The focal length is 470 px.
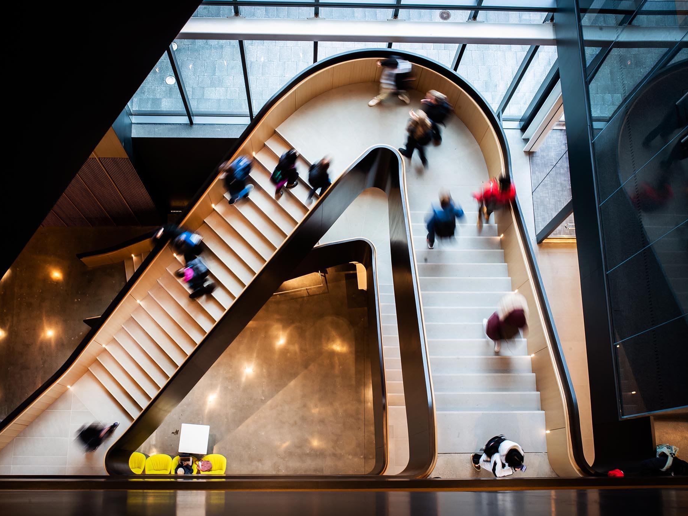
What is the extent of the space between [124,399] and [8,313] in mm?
8014

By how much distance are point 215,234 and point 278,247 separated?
1.65 metres

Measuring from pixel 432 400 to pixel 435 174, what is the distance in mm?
5948

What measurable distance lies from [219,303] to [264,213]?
79.6 inches

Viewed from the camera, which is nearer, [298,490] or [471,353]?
[298,490]

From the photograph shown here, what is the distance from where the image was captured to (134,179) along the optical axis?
1226 centimetres

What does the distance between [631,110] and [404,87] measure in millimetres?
5075

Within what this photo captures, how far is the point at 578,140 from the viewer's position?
27.4ft

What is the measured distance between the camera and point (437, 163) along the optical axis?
10.2m

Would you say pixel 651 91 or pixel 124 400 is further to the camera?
pixel 124 400

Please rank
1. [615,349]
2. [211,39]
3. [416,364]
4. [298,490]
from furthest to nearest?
1. [211,39]
2. [615,349]
3. [416,364]
4. [298,490]

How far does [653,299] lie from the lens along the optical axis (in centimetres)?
625

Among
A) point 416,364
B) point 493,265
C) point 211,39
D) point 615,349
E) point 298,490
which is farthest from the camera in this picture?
point 211,39

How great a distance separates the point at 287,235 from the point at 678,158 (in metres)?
6.41

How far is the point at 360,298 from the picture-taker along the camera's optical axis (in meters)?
14.1

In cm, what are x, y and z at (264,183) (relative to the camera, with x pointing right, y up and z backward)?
(-169, 157, -996)

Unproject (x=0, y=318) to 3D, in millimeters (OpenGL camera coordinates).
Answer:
(-10587, -1866, -14315)

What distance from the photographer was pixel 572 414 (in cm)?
598

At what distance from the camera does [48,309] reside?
47.8ft

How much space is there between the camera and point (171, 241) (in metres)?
9.13

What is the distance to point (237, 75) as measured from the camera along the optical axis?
1107 centimetres

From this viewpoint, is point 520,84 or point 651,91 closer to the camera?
point 651,91

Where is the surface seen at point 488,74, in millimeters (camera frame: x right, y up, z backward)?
(3485, 4439, -11490)
